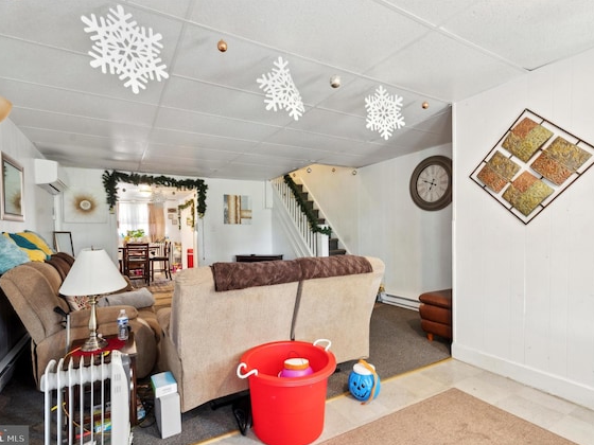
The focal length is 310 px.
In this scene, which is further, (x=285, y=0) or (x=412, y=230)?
(x=412, y=230)

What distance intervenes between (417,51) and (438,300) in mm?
2405

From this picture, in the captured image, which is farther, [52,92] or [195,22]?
[52,92]

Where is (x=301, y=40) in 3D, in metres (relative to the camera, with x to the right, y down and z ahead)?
(0.03, -1.11, 1.88)

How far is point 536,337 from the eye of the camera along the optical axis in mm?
2358

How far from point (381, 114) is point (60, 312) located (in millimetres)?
2753

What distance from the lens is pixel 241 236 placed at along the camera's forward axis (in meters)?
6.91

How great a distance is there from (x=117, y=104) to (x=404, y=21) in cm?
239

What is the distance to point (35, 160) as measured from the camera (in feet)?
12.5

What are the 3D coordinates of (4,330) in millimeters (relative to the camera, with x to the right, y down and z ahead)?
(-2417, 891, 2505)

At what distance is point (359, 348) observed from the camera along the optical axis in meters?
2.63

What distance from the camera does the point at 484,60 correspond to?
2.20m

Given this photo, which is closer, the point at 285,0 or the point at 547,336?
the point at 285,0

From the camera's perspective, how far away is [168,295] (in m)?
5.53

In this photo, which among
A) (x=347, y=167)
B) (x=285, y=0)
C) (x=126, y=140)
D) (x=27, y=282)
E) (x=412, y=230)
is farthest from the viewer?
(x=347, y=167)

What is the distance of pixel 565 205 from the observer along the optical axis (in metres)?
2.22

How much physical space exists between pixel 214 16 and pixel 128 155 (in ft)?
11.3

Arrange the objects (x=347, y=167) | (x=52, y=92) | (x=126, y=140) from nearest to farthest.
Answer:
(x=52, y=92), (x=126, y=140), (x=347, y=167)

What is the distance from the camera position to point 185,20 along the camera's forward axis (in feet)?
5.50

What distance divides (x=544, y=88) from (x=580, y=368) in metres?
2.03

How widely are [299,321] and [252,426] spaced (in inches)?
27.8

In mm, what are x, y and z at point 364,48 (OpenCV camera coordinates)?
(433, -1122, 1972)

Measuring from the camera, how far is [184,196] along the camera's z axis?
9.44m
